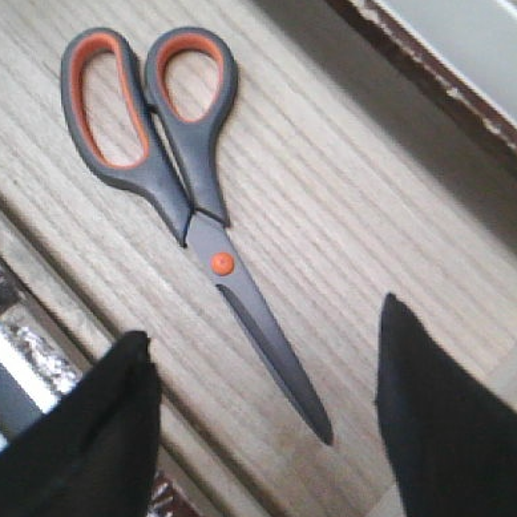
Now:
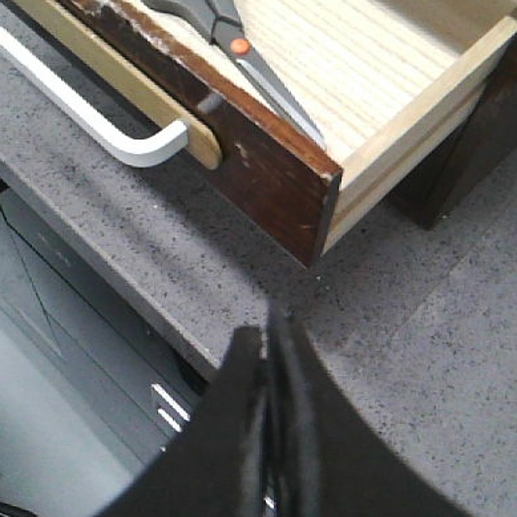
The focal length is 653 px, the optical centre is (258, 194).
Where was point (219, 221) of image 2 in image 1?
hidden
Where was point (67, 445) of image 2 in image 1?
hidden
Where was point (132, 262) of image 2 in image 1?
hidden
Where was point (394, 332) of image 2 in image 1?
out of view
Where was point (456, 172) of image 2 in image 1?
hidden
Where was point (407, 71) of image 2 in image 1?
[451, 295]
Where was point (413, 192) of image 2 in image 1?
hidden
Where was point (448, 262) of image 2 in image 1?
hidden
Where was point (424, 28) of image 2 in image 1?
[480, 218]
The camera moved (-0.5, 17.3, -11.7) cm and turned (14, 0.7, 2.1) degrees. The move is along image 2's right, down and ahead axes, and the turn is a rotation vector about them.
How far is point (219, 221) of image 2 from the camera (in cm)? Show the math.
Match in image 1: hidden, so can't triangulate
Depth ≈ 44.8 cm
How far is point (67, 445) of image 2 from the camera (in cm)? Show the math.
Match in image 1: hidden, so can't triangulate
Depth ≈ 118.2 cm
